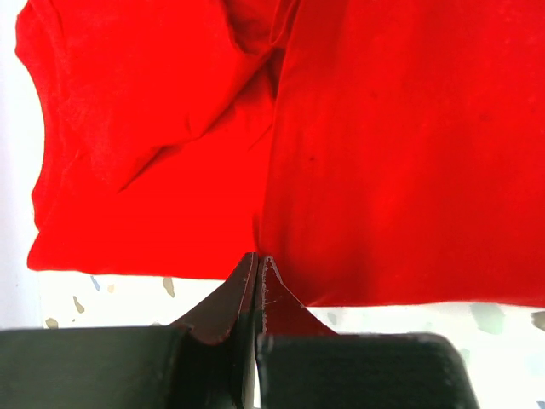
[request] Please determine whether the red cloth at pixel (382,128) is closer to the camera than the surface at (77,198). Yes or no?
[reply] yes
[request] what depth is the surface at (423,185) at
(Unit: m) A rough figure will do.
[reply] 0.16
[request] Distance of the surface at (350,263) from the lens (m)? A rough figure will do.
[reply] 0.17
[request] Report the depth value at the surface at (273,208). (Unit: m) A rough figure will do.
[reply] 0.17
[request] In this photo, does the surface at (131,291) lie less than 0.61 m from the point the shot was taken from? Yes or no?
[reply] yes
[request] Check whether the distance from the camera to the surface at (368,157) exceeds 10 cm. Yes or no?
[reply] yes
